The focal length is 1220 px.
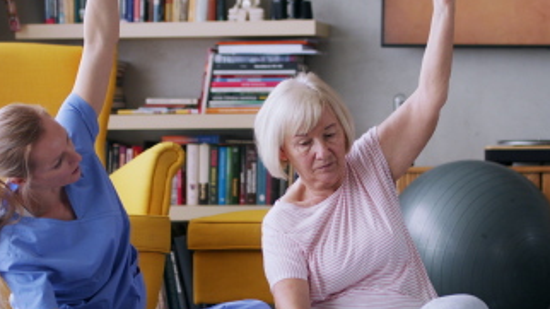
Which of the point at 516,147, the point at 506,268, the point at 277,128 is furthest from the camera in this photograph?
the point at 516,147

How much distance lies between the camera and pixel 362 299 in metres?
2.53

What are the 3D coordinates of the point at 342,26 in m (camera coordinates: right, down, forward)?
(0.27, -0.52, 4.96)

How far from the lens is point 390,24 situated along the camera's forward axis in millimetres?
4822

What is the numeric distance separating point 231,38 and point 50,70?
935 millimetres

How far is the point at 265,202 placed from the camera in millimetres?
4849

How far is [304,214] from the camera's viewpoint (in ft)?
8.38

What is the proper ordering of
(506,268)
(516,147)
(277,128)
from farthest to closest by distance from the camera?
(516,147) > (506,268) > (277,128)

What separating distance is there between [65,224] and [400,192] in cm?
208

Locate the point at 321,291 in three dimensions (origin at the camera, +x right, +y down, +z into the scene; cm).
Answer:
(10, 28, 253)

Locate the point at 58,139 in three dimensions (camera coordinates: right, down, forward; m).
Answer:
(-0.43, -0.03, 2.48)

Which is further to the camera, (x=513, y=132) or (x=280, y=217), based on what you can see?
(x=513, y=132)

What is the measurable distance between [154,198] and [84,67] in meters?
1.08

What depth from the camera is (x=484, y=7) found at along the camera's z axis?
472cm

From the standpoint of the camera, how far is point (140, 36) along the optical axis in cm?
490

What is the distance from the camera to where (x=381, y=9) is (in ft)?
16.0

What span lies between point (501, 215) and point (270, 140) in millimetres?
1459

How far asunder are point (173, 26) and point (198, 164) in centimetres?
56

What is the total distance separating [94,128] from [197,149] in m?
2.16

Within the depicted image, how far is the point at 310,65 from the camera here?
495 cm

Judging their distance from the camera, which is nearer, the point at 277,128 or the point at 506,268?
the point at 277,128

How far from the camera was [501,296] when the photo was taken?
12.2ft

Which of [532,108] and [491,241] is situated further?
[532,108]
